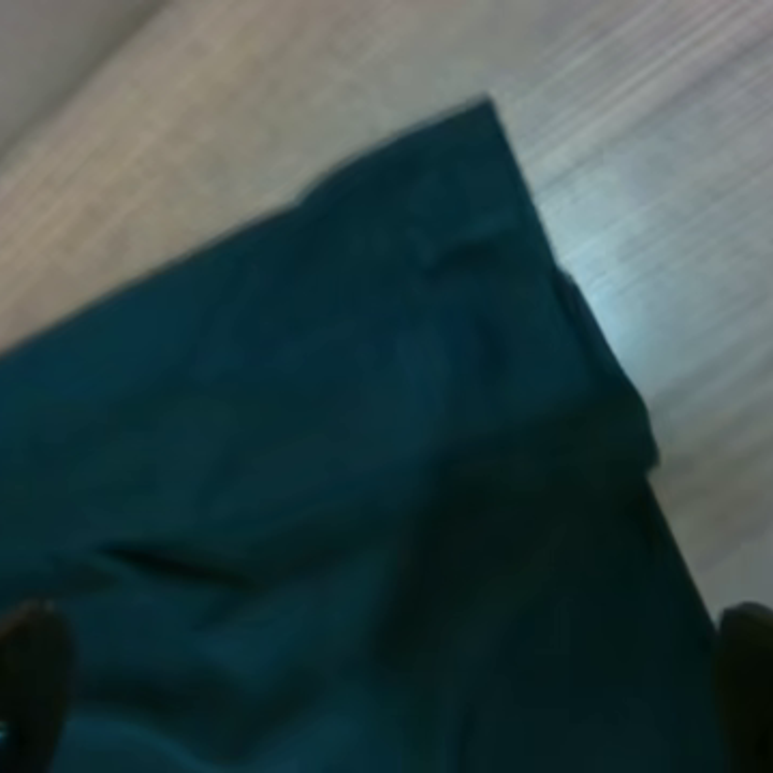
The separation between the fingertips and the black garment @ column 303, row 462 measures 19.1 centimetres.
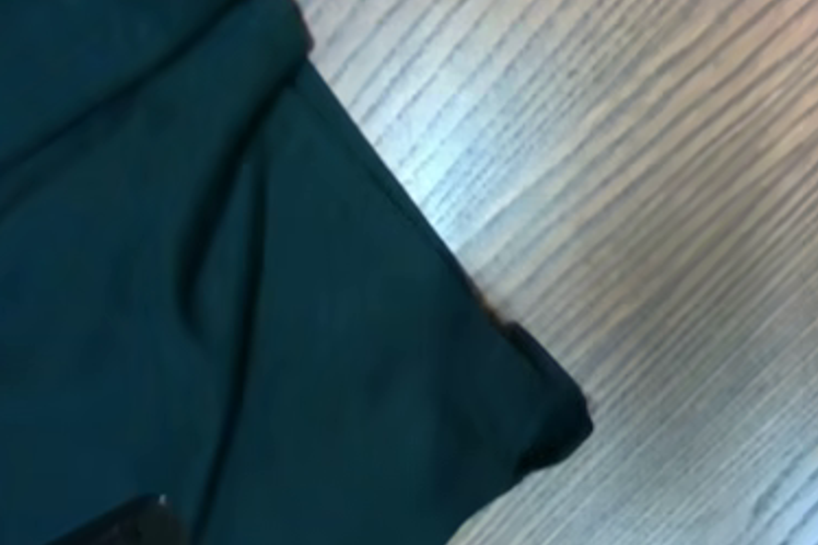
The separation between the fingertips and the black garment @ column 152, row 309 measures 25.8 centimetres.
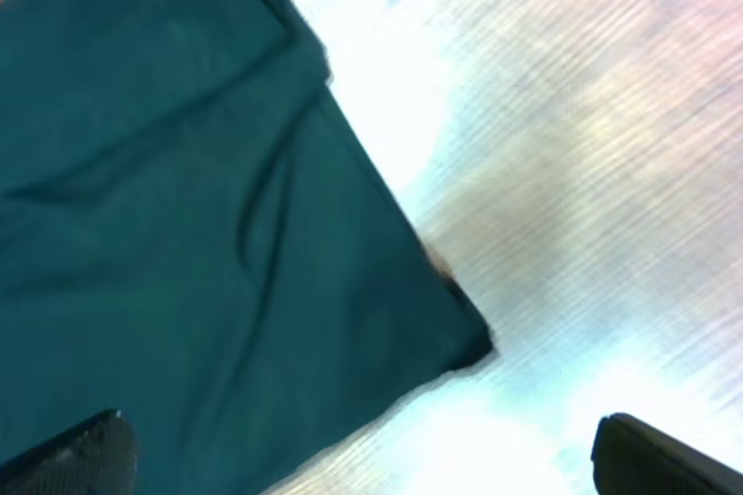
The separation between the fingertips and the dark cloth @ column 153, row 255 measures 27.2 centimetres.
